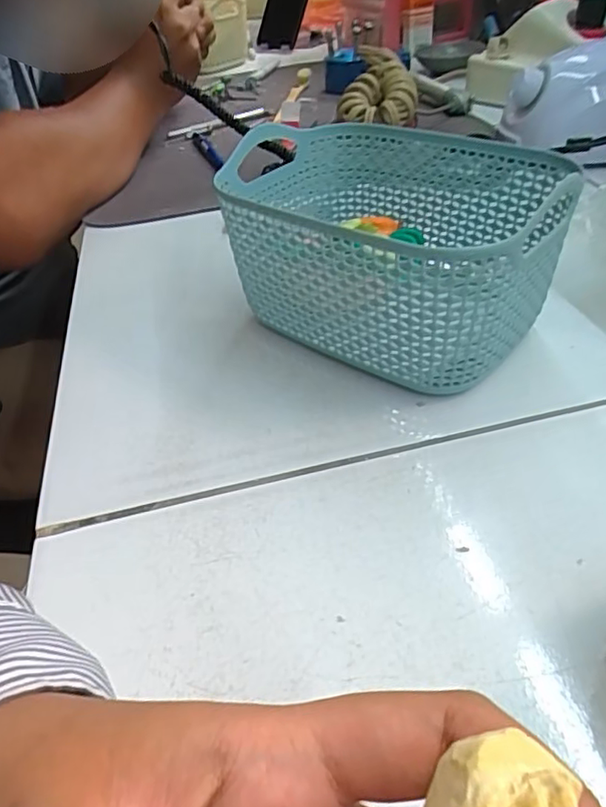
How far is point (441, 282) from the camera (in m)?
0.266
